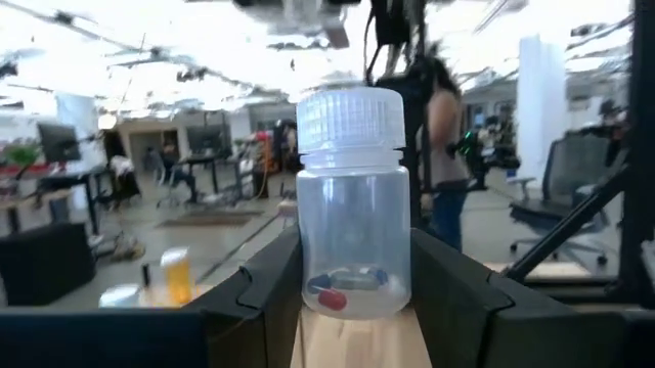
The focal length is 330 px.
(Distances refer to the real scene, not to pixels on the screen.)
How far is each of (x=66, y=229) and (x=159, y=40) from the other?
292.9 centimetres

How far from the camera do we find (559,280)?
616 mm

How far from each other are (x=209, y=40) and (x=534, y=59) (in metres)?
4.215

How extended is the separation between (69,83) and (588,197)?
5679mm

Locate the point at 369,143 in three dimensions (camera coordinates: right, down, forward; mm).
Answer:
(11, -12, 94)

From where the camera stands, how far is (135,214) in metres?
5.175

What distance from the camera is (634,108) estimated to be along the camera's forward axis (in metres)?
0.498

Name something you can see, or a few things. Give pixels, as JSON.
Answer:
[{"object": "clear bottle", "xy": [355, 219]}]

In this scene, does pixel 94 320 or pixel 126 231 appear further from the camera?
pixel 126 231

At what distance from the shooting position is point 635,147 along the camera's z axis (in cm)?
50.4

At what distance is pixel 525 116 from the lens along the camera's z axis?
3814 mm

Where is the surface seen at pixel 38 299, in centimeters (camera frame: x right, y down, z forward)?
(-228.0, 88.1, 256.8)

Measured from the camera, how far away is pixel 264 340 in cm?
6.3

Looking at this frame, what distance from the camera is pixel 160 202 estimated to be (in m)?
5.424

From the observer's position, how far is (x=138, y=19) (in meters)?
4.156

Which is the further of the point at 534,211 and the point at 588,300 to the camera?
the point at 534,211

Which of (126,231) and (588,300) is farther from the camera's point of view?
(126,231)

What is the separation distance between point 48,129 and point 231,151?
2.379 m
